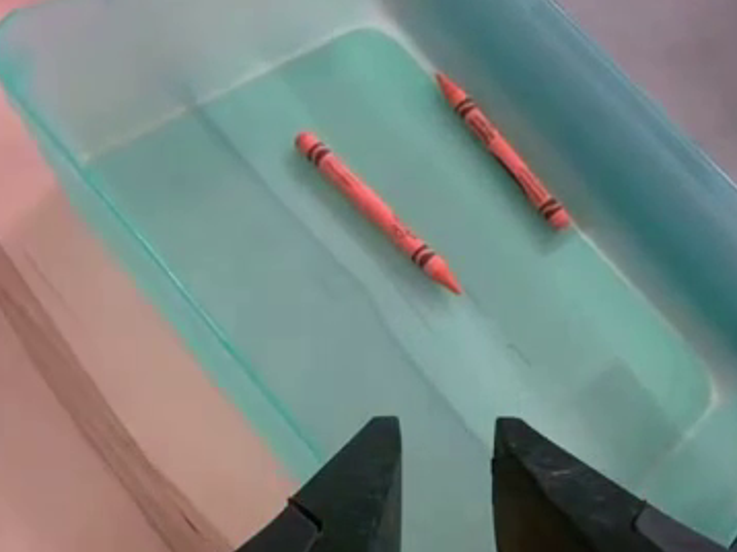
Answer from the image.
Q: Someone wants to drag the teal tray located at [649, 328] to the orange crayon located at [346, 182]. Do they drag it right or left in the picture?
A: left
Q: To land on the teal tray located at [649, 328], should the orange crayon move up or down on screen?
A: down
